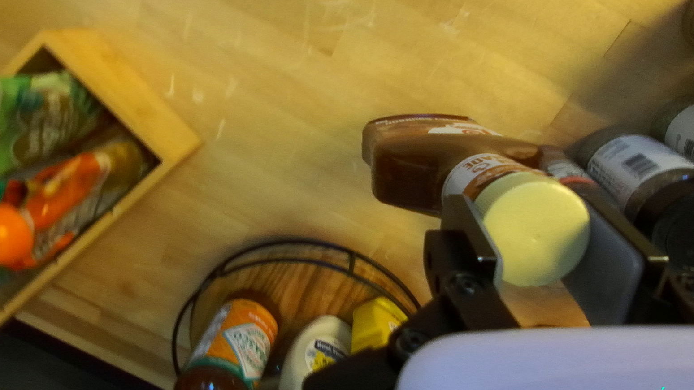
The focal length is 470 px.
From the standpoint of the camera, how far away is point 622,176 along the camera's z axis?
285mm

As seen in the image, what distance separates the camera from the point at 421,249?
1.346 ft

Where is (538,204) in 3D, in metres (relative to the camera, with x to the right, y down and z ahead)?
(0.058, 0.003, 0.146)

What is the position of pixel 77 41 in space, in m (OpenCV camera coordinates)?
(-0.199, -0.113, 0.340)

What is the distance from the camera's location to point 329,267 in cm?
38.6

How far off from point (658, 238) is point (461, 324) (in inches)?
7.80

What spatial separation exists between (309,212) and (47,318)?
1.070ft

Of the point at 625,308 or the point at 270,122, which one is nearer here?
the point at 625,308

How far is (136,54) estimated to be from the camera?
37.2 centimetres

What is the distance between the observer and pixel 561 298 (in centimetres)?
41.3

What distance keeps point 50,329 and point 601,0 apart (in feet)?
1.949

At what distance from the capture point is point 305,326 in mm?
420

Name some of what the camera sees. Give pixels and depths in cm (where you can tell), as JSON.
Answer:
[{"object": "orange-labelled sauce bottle", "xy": [244, 345], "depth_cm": 35.3}, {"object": "brown sauce bottle", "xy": [419, 166]}, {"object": "round wire-rimmed rack", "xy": [298, 281]}, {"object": "white bottle", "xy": [314, 353], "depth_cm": 38.0}]

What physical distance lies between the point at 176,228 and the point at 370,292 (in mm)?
189

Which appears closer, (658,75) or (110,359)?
(658,75)

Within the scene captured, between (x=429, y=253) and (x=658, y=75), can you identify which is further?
(x=658, y=75)

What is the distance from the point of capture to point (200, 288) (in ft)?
1.371

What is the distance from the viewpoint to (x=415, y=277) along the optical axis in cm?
42.2
